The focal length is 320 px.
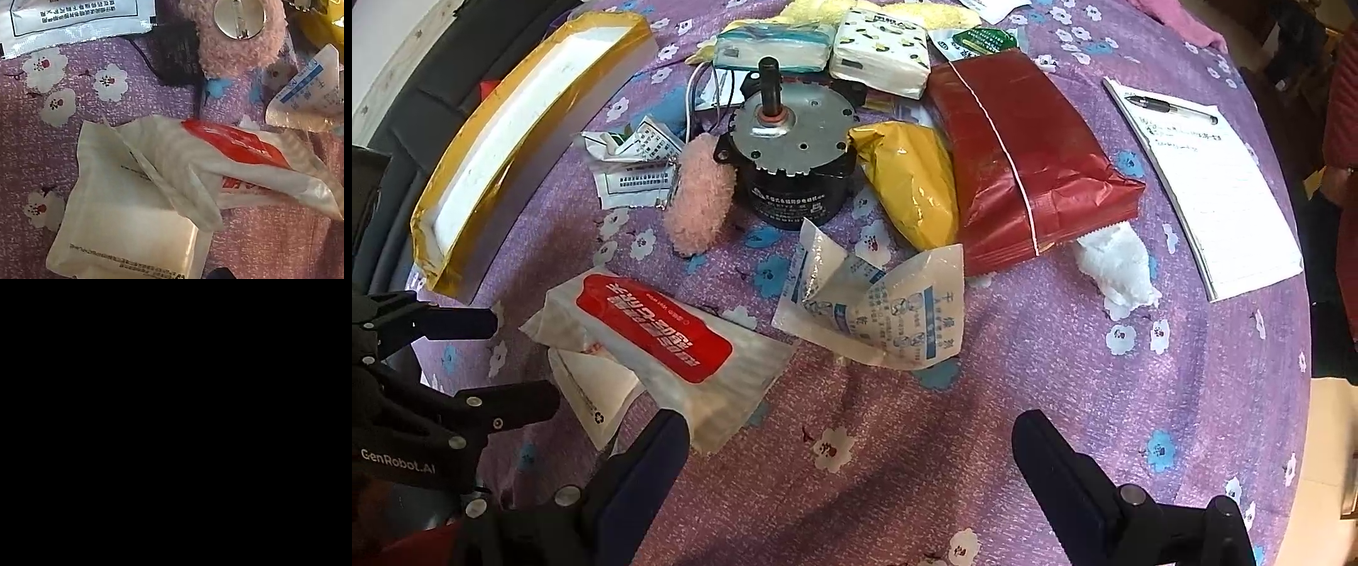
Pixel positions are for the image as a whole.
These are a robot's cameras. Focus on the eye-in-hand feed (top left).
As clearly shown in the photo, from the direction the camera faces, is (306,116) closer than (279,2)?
No

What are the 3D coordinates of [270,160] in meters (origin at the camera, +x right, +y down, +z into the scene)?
(0.045, 0.008, 0.142)

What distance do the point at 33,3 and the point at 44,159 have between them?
0.247 feet

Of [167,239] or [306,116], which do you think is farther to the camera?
[306,116]

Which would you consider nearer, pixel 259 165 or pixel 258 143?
pixel 259 165

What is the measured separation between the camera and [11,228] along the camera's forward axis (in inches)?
4.94

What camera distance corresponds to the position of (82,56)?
158 mm

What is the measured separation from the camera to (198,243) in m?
0.157

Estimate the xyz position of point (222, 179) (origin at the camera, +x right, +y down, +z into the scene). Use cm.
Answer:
(1.8, 1.3, 11.3)

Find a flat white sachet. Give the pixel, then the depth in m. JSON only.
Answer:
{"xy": [129, 243], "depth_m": 0.142}

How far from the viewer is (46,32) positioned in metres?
0.147

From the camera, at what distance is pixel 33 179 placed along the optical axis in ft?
0.442

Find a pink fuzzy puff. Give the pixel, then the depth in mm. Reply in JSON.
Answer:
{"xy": [234, 16], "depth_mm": 136}

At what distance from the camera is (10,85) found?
0.140 meters

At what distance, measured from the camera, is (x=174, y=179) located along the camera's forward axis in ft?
0.357

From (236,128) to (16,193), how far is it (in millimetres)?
109

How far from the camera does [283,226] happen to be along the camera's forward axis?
0.186m

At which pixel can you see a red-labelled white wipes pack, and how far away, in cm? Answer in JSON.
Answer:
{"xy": [239, 163], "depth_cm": 11.7}

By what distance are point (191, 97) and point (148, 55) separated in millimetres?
32

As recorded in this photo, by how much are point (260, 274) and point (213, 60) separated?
0.117 meters
